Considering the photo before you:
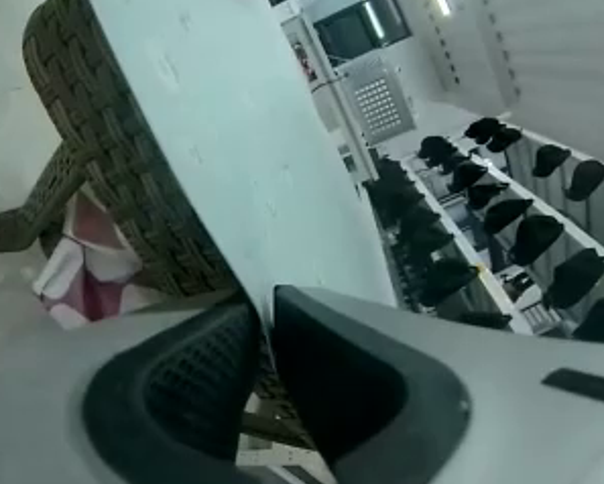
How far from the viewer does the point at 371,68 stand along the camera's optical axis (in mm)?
1230

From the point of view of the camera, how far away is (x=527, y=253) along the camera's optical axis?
1144 mm

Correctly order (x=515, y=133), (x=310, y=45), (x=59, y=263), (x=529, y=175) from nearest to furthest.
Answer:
(x=59, y=263)
(x=310, y=45)
(x=515, y=133)
(x=529, y=175)

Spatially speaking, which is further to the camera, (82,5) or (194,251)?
(194,251)

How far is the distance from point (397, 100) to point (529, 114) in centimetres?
318.4

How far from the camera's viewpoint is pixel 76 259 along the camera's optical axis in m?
0.30

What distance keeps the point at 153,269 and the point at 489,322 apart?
3.619 feet

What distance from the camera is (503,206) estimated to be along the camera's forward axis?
136.2cm

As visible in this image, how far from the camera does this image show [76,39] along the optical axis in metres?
0.08

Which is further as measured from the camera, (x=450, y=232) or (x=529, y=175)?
(x=529, y=175)

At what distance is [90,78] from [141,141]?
0.03 metres

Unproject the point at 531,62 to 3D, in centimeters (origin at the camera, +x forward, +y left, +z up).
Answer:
(258.0, -260.1, 172.4)

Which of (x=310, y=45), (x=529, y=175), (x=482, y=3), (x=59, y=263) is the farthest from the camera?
(x=482, y=3)

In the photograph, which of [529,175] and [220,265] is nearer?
[220,265]

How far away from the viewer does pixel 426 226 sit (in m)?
1.48

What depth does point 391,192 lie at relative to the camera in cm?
190.5

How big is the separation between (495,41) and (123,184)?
4.35 meters

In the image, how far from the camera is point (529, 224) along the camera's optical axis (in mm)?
1152

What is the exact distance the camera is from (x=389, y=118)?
1.36m

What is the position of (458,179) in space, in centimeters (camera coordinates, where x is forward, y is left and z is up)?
(172.9, -93.3, 32.1)

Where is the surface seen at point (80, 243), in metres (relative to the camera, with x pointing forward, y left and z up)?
(0.295, 0.240, -0.015)

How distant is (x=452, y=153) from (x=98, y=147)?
2285mm

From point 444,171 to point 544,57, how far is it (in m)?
2.03
